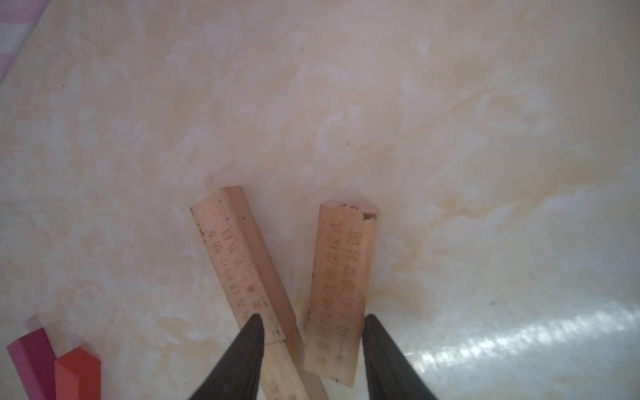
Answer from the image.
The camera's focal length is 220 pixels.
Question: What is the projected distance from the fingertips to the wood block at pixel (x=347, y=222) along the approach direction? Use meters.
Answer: 0.011 m

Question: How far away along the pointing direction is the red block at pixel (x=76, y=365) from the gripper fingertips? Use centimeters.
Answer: 3.8 cm

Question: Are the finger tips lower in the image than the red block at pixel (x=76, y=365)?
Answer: No

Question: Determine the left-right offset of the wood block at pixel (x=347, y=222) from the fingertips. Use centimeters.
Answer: Right: 1.3 cm

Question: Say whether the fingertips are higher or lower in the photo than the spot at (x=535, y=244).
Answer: Lower

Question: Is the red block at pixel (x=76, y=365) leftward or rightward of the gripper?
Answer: Left

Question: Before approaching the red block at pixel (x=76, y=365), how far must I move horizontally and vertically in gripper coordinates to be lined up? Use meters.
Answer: Left: 0.184 m, then down: 0.099 m

